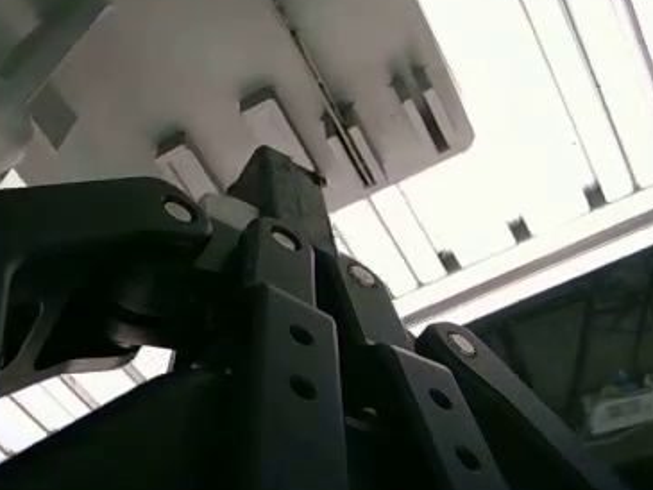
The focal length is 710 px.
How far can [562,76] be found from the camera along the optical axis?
0.34m

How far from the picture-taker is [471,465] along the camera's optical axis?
0.09 metres

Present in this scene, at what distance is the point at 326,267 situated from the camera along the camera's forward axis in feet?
0.43

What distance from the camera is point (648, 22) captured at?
332 millimetres

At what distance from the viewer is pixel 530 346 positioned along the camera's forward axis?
145.5cm

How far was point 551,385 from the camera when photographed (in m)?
1.51

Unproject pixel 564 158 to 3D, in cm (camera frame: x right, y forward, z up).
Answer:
(11.6, 36.7, 4.3)

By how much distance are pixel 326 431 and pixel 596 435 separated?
1.66 m

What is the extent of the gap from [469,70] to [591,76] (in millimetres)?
57

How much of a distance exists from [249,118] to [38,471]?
0.27 meters

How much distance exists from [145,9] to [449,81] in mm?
141

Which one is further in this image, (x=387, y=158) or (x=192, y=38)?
(x=387, y=158)

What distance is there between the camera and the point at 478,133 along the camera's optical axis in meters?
0.36

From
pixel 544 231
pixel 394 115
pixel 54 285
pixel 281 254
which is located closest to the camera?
pixel 54 285

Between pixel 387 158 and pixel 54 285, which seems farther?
pixel 387 158

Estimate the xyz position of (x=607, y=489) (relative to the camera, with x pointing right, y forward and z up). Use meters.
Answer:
(0.039, 0.105, -0.034)

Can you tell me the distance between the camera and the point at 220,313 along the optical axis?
0.11 m

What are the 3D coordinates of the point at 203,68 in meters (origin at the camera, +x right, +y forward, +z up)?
(-0.056, 0.317, 0.080)

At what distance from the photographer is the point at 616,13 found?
328mm

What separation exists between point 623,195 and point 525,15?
11.4cm

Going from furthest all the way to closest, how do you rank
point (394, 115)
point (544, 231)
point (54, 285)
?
point (544, 231) → point (394, 115) → point (54, 285)

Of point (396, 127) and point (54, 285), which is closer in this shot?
point (54, 285)

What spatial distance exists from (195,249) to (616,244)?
330 mm
